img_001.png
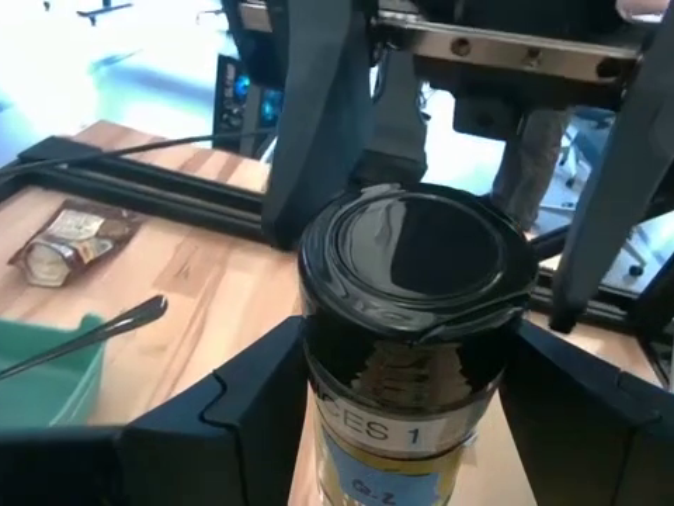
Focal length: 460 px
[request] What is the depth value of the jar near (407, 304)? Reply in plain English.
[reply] The z-distance from the camera to the jar near (407, 304) is 2.9 inches.
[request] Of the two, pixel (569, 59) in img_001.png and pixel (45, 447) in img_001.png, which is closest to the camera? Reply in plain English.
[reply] Comparing how far pixel (569, 59) in img_001.png and pixel (45, 447) in img_001.png are from the camera, the nearer is pixel (45, 447) in img_001.png.
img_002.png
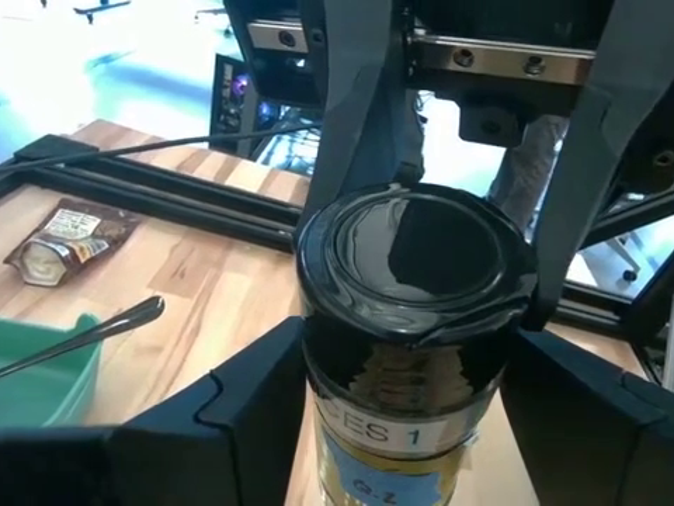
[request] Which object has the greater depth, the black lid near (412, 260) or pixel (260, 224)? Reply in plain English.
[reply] Between the black lid near (412, 260) and pixel (260, 224), the one lying at greater depth is pixel (260, 224).
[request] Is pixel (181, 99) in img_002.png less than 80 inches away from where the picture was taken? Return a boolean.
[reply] false
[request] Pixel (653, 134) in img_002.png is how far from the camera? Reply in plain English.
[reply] Pixel (653, 134) in img_002.png lies at roughly 4.3 inches from the camera.
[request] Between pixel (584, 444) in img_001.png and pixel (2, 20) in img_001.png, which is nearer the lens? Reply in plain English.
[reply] Looking at pixel (2, 20) in img_001.png and pixel (584, 444) in img_001.png, what sits nearer the lens is pixel (584, 444) in img_001.png.
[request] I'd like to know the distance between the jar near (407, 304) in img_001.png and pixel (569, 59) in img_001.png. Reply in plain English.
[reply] The vector from the jar near (407, 304) in img_001.png to pixel (569, 59) in img_001.png has a length of 3.6 inches.
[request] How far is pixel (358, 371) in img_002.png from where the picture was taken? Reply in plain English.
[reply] As far as I can tell, pixel (358, 371) in img_002.png is 3.0 inches from the camera.
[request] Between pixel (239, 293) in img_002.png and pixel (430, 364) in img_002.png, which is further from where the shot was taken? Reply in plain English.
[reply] Between pixel (239, 293) in img_002.png and pixel (430, 364) in img_002.png, the one that lies farther from the camera is pixel (239, 293) in img_002.png.
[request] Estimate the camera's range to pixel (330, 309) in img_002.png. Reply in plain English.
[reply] The camera is separated from pixel (330, 309) in img_002.png by 2.9 inches.
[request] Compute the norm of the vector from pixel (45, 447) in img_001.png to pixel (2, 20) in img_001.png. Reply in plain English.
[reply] Straight-line distance, pixel (45, 447) in img_001.png to pixel (2, 20) in img_001.png: 168.5 inches.
